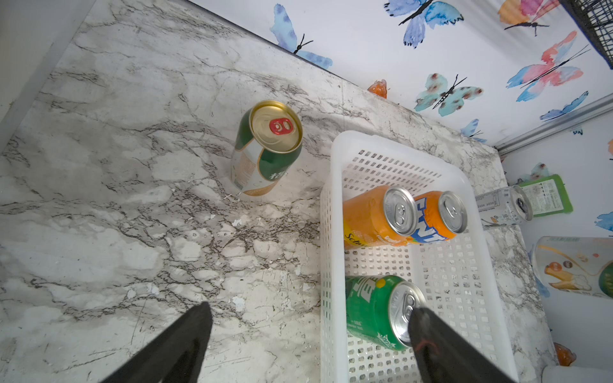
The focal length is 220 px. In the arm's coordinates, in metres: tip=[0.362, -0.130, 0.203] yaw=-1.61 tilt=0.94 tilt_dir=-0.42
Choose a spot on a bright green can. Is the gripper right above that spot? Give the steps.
Bright green can: at (382, 298)
Where the gripper would land: (237, 299)
Error right in the image ≈ 0.112 m
Error up in the image ≈ 0.002 m
Image right, in the arm's axes = (cos(yaw), sin(yaw)) = (cos(-1.61), sin(-1.61)) = (-0.039, -0.999)
Image up, in the arm's axes = (-sin(yaw), cos(yaw)) = (0.999, -0.039)
Move = error right * image right + error up * image up = 0.112 * (-0.039, -0.999) + 0.002 * (0.999, -0.039) = (-0.002, -0.112) m
Goal = tip + move = (0.362, -0.130) + (-0.002, -0.112) = (0.360, -0.242) m
Length of the move = sqrt((-0.002)^2 + (-0.112)^2) = 0.112 m
Lined up (within 0.02 m)? 0.112 >= 0.02, so no
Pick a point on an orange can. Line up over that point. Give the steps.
Orange can: at (380, 214)
Where the gripper would land: (237, 299)
Error right in the image ≈ 0.116 m
Error up in the image ≈ 0.078 m
Image right, in the arm's axes = (cos(yaw), sin(yaw)) = (cos(-1.61), sin(-1.61)) = (-0.039, -0.999)
Image up, in the arm's axes = (-sin(yaw), cos(yaw)) = (0.999, -0.039)
Move = error right * image right + error up * image up = 0.116 * (-0.039, -0.999) + 0.078 * (0.999, -0.039) = (0.073, -0.119) m
Goal = tip + move = (0.362, -0.130) + (0.073, -0.119) = (0.435, -0.249) m
Length of the move = sqrt(0.073^2 + (-0.119)^2) = 0.140 m
Already lined up (within 0.02 m)? 0.140 >= 0.02, so no
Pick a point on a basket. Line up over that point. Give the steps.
Basket: at (450, 269)
Where the gripper would land: (237, 299)
Error right in the image ≈ 0.302 m
Error up in the image ≈ 0.035 m
Image right, in the arm's axes = (cos(yaw), sin(yaw)) = (cos(-1.61), sin(-1.61)) = (-0.039, -0.999)
Image up, in the arm's axes = (-sin(yaw), cos(yaw)) = (0.999, -0.039)
Move = error right * image right + error up * image up = 0.302 * (-0.039, -0.999) + 0.035 * (0.999, -0.039) = (0.023, -0.303) m
Goal = tip + move = (0.362, -0.130) + (0.023, -0.303) = (0.385, -0.433) m
Length of the move = sqrt(0.023^2 + (-0.303)^2) = 0.304 m
Already lined up (within 0.02 m)? 0.304 >= 0.02, so no
